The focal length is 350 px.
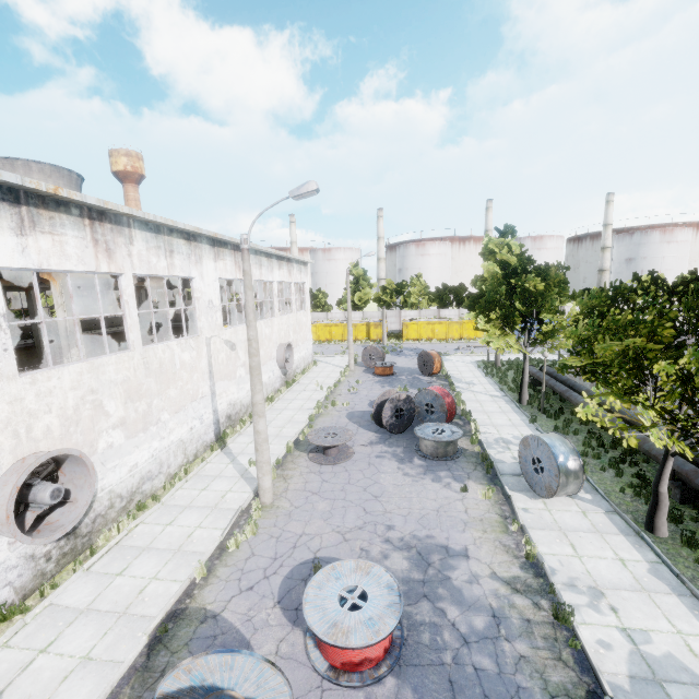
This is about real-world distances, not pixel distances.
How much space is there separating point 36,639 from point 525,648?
10318 mm

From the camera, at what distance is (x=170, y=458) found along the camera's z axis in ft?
45.5

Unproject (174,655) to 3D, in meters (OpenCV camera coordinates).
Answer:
(-3.56, 6.23, 7.11)

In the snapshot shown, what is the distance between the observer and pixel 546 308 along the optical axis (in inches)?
671

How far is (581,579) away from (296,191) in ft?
41.3

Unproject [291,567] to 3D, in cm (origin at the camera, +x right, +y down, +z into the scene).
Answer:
(-155, 578, 927)

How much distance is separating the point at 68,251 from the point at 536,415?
2141cm

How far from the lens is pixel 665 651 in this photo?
6.84 meters

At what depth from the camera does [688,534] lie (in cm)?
991

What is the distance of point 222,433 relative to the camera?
17.8 metres

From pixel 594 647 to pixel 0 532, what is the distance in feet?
42.6

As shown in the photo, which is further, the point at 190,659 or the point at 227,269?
the point at 227,269

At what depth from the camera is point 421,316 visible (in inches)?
2115

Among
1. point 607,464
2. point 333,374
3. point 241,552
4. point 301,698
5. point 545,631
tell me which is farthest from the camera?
point 333,374

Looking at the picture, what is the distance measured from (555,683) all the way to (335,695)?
4001mm

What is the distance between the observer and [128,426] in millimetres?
11766

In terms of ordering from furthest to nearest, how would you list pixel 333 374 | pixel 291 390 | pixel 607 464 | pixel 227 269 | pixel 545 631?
1. pixel 333 374
2. pixel 291 390
3. pixel 227 269
4. pixel 607 464
5. pixel 545 631

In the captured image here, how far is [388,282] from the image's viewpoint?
190 feet

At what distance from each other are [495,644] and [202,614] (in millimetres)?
6388

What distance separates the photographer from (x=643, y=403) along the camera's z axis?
8320 mm

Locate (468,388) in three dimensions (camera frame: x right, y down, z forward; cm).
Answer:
(840, 275, 2477)

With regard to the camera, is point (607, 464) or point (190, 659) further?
point (607, 464)

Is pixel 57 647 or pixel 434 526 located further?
pixel 434 526
